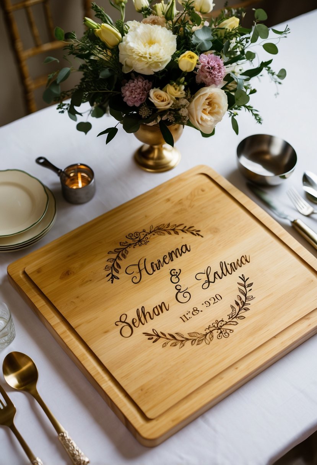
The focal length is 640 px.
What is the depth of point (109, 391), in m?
1.052
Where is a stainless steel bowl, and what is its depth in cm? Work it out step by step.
Pixel: (265, 159)
Opposite edges: (236, 152), (295, 166)
Span in the image = √((295 - 236)² + (166 - 152)²) = 61 px
Real span ≈ 12.4 cm
Distance from the camera = focal length × real span / span in the image = 640 × 12.4 / 61 = 130.1 cm
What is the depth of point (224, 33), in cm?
116.2
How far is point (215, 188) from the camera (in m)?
1.285
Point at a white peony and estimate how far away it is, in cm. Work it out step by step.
Pixel: (147, 49)
Opposite edges: (119, 60), (176, 36)
Span in the image = √((176 - 119)² + (60 - 36)²) = 62 px
Real span ≈ 10.4 cm
Distance from the camera = focal length × real span / span in the image = 640 × 10.4 / 62 = 107.4 cm
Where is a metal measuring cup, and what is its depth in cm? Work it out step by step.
Pixel: (73, 181)
Opposite edges: (38, 156), (93, 195)
Span in the image = √((93 - 38)² + (195 - 156)²) = 67 px
Real span ≈ 13.5 cm
Distance from the camera = focal length × real span / span in the image = 640 × 13.5 / 67 = 129.0 cm
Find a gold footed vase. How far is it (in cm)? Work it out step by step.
Pixel: (157, 148)
Opposite edges: (153, 171), (158, 124)
Span in the image = √((158 - 153)² + (171 - 124)²) = 47 px
Real span ≈ 9.9 cm
Distance from the camera = focal length × real span / span in the image = 640 × 9.9 / 47 = 134.8 cm
